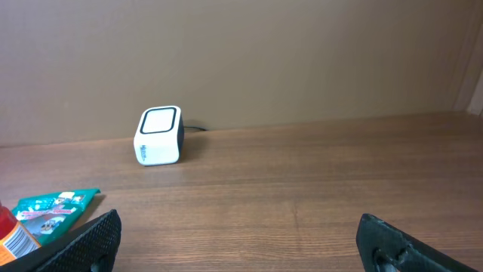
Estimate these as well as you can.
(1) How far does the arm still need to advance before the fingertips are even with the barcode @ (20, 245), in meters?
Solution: It's 0.08 meters.
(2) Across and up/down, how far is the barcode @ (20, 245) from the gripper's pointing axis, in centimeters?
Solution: Shift 19 centimeters to the left and 10 centimeters down.
